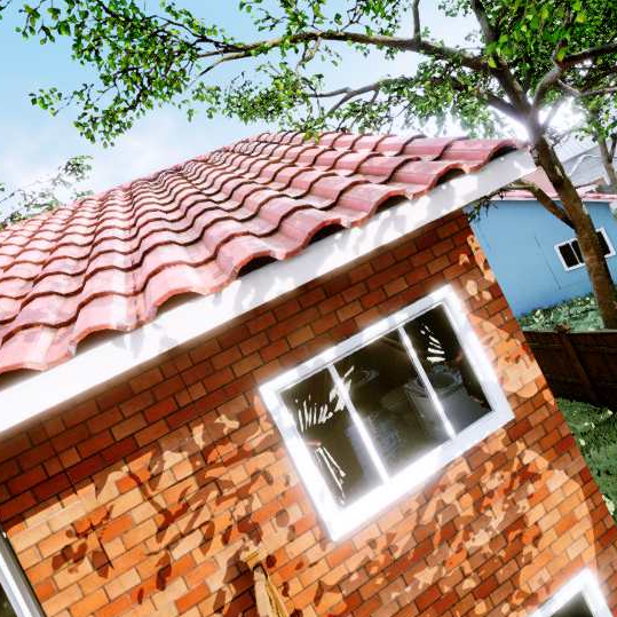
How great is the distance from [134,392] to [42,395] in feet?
2.41

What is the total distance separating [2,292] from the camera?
3.19m

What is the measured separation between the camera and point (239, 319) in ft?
9.94

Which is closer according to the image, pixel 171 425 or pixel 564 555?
pixel 171 425

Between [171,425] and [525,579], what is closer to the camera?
[171,425]

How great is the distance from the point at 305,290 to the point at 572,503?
3.31 metres

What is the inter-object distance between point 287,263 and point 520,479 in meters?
3.04

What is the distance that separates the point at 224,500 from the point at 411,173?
9.88 ft

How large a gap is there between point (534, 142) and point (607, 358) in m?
5.56

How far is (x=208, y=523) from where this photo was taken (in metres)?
2.90

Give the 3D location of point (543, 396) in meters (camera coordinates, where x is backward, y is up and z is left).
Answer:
(-3.69, -0.85, -2.28)

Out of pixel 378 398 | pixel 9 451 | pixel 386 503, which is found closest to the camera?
pixel 9 451

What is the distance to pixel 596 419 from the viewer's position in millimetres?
9783

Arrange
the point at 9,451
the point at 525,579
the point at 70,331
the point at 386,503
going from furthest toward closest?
the point at 525,579, the point at 386,503, the point at 9,451, the point at 70,331

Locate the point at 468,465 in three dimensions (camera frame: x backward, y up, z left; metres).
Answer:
(-3.46, -1.42, -1.45)

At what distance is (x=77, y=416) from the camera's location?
8.91 feet

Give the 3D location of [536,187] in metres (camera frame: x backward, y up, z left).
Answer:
(-10.98, 3.64, -6.77)

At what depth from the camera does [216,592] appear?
2.89m

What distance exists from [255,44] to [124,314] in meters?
8.34

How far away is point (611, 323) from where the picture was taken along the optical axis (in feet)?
35.2

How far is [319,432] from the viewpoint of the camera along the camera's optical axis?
10.8 ft

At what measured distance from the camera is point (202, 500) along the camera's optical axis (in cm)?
290

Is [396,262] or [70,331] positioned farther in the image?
[396,262]
